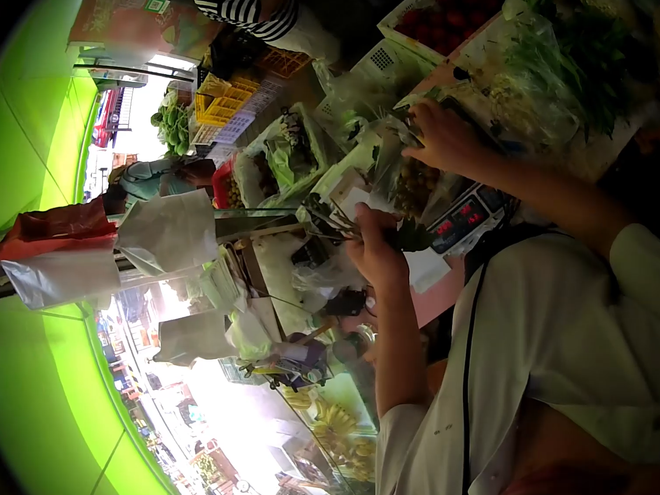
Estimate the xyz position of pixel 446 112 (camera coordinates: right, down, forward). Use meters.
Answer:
(0.197, -0.242, 0.401)

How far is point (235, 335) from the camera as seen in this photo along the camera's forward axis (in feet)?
2.699

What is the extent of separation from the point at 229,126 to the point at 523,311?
3.017m

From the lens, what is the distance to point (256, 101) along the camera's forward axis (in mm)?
2281

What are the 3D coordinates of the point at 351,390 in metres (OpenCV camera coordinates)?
(0.095, 0.755, 1.284)

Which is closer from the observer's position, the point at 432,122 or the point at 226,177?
the point at 432,122

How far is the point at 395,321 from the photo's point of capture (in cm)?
39.2

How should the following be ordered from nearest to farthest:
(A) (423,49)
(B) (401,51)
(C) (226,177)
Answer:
(A) (423,49) < (B) (401,51) < (C) (226,177)

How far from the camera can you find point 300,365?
0.843 meters

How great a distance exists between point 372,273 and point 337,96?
859 millimetres

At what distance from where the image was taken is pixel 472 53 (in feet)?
1.949

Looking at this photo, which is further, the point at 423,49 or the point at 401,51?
the point at 401,51

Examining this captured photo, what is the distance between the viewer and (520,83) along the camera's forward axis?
1.526 feet

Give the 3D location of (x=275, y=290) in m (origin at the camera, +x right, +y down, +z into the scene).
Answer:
(-0.192, 0.146, 0.915)

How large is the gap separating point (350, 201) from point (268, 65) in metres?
1.867

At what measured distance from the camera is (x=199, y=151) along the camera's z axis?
9.244ft

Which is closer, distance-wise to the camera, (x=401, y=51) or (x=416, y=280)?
(x=416, y=280)

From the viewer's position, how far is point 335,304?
0.966 m

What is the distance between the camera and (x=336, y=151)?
1088 millimetres

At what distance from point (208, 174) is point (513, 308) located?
5.899ft

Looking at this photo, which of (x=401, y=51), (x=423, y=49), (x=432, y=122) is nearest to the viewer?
(x=432, y=122)

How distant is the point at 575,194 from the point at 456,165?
327 millimetres

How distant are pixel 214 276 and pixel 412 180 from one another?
614 mm
